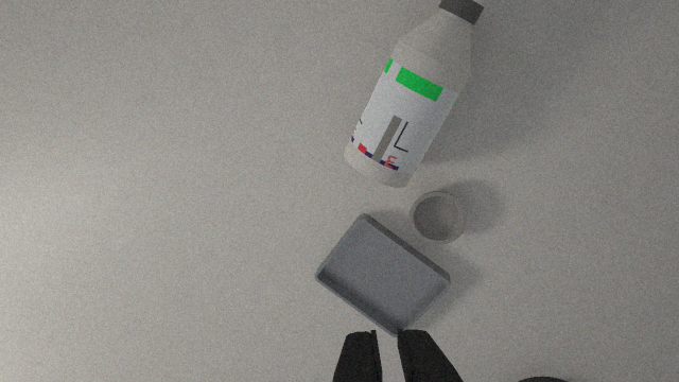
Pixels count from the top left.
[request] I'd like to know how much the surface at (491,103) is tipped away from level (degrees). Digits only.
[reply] 0
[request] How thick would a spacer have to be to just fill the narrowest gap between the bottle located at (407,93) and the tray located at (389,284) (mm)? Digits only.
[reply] 58
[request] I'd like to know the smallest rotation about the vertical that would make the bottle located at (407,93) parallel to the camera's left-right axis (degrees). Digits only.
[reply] 65
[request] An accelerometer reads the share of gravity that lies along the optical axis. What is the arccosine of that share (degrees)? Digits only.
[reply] 25
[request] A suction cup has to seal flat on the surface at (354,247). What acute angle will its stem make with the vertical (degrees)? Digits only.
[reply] 0
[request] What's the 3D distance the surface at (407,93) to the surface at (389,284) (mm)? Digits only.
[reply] 210
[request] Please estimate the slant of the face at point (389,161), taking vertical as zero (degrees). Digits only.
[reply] 75
